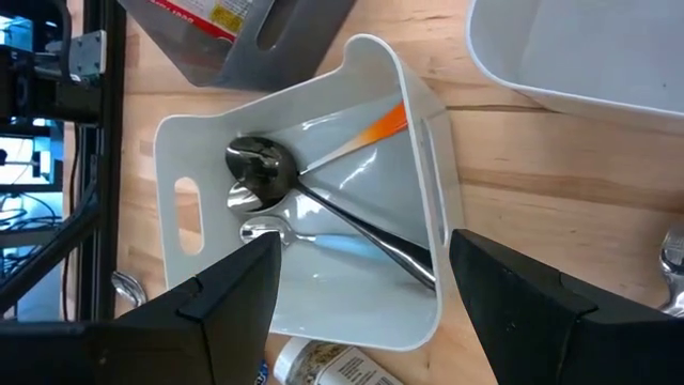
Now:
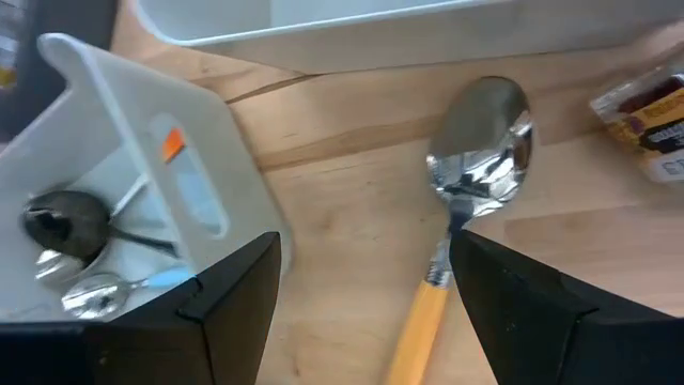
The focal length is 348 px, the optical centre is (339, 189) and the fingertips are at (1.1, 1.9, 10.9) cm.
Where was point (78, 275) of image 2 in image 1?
[259, 212]
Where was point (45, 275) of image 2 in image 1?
[234, 204]
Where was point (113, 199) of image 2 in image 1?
[305, 158]
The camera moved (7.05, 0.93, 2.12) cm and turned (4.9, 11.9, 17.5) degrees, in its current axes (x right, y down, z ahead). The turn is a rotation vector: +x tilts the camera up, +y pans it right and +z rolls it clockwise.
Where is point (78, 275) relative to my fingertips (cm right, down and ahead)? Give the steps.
In image 1: (259, 212)
Lens distortion: small
Corrected for the turn = (259, 212) rotated by (-4.9, -11.9, -17.5) degrees = (194, 281)
Disparity in x = 194 - 78 = 116 px
Pixels from centre = 194 - 339 = -145 px
Depth = (focal length · move right - pixels from centre · move ahead) / disparity = (348 · 7.05 - (-145) · 2.12) / 116 = (2453.4 - (-307.4)) / 116 = 2760.8 / 116 = 23.8 cm
Right of the camera ≈ -18.1 cm
Down from the camera ≈ 6.0 cm
Offset = (right, down, depth) - fingertips = (-18.1, 6.0, 23.8) - (1.1, 1.9, 10.9) = (-19.2, 4.1, 12.9) cm
Is that point where the fingertips would close? no
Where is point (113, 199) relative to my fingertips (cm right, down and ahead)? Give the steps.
In image 1: (305, 158)
Lens distortion: small
Corrected for the turn = (305, 158) rotated by (-4.9, -11.9, -17.5) degrees = (227, 210)
Disparity in x = 227 - 113 = 114 px
Pixels from centre = 227 - 339 = -112 px
Depth = (focal length · move right - pixels from centre · move ahead) / disparity = (348 · 7.05 - (-112) · 2.12) / 114 = (2453.4 - (-237.44)) / 114 = 2690.84 / 114 = 23.6 cm
Right of the camera ≈ -15.5 cm
Down from the camera ≈ 0.7 cm
Offset = (right, down, depth) - fingertips = (-15.5, 0.7, 23.6) - (1.1, 1.9, 10.9) = (-16.6, -1.2, 12.7) cm
Is that point where the fingertips would close? no
